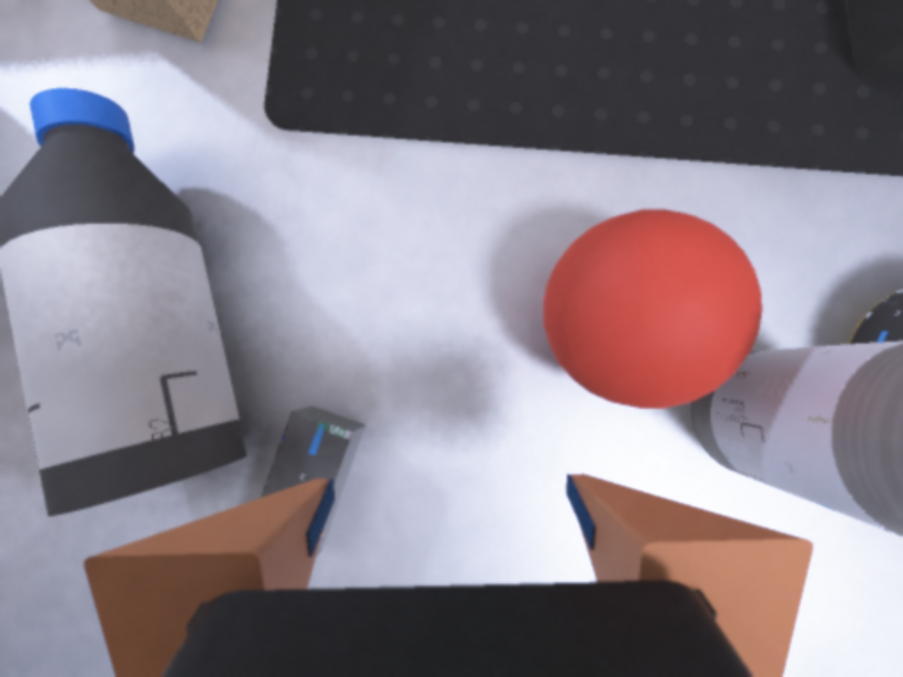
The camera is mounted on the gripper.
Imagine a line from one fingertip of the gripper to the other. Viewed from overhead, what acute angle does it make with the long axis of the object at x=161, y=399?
76 degrees.
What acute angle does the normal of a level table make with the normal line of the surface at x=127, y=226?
48 degrees.
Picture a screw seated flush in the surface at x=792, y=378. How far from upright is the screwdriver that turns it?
90 degrees.
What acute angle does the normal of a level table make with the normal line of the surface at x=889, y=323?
90 degrees.
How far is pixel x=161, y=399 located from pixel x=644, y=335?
15.2 cm.
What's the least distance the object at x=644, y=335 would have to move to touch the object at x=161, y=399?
12.2 cm.
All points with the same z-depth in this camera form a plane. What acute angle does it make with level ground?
4 degrees.
